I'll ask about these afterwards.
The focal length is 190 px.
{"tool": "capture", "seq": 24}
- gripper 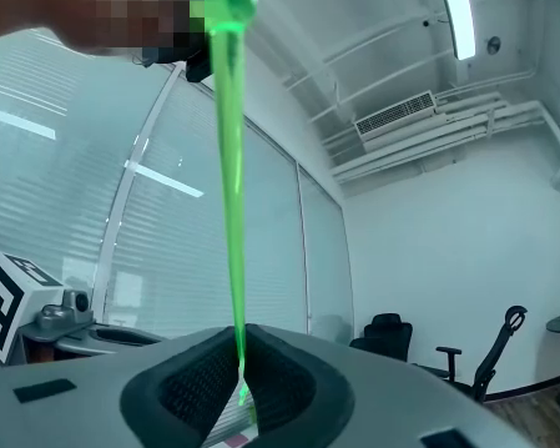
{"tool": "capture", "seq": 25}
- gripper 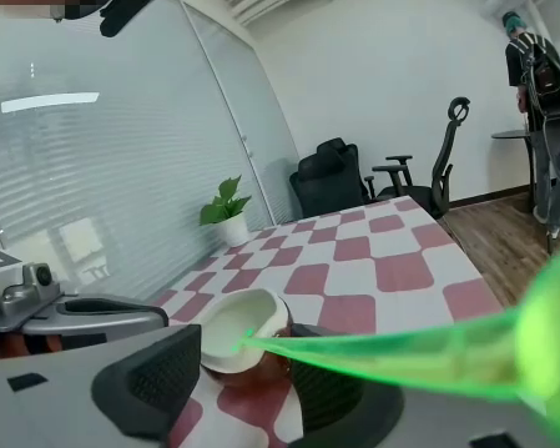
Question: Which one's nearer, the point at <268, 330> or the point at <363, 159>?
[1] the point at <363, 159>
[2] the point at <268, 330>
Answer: [2]

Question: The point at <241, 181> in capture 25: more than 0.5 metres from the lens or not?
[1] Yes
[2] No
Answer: [1]

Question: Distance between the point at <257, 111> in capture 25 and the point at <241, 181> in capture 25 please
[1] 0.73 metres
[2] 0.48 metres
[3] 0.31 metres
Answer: [1]

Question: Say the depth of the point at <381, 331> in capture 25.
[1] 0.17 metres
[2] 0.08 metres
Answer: [1]

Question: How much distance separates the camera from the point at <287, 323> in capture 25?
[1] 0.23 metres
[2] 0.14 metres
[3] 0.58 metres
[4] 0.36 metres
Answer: [2]

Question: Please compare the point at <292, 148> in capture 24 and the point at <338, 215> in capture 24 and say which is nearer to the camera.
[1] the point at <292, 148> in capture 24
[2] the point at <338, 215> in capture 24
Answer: [1]

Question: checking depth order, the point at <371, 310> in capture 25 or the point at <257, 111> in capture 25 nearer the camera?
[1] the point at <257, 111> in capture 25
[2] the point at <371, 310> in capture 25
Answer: [2]

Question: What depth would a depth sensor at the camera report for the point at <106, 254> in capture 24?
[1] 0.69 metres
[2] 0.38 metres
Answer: [2]

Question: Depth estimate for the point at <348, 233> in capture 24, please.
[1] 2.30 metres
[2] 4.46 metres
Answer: [1]

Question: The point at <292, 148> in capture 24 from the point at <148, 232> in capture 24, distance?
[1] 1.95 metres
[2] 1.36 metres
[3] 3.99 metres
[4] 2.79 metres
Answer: [2]

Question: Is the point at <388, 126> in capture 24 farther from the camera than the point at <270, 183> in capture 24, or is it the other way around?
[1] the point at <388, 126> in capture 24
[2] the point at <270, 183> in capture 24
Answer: [1]

